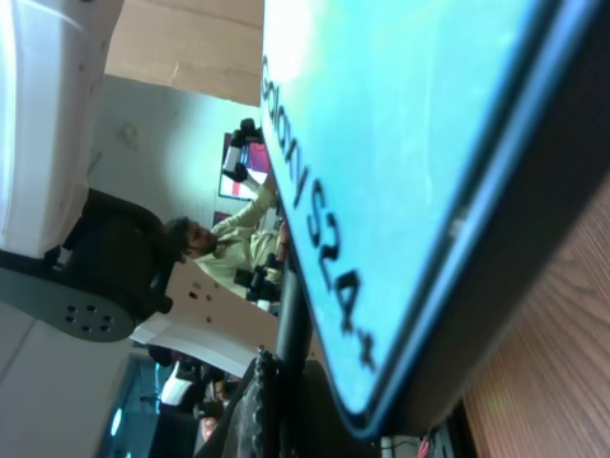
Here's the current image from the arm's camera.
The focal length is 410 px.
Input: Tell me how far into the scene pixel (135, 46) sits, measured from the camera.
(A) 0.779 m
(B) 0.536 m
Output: (A) 0.779 m
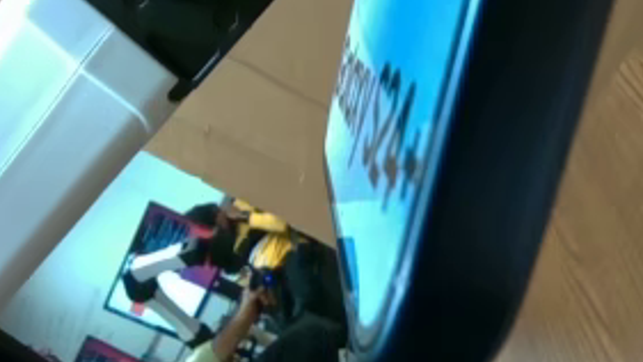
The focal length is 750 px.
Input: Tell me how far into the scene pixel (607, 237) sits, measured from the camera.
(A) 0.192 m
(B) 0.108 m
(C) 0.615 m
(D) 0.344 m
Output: (C) 0.615 m
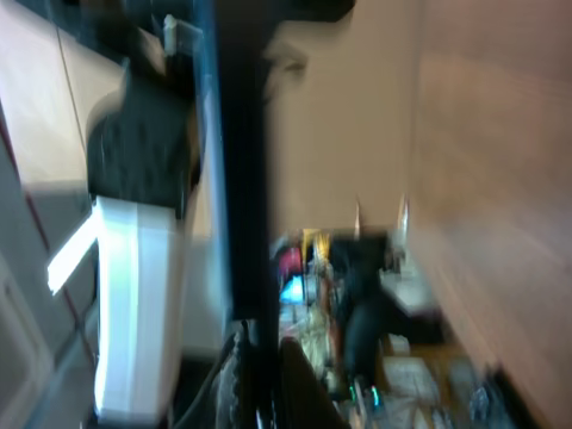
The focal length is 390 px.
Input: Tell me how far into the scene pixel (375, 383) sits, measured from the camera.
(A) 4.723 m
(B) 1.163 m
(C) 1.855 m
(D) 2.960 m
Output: (C) 1.855 m
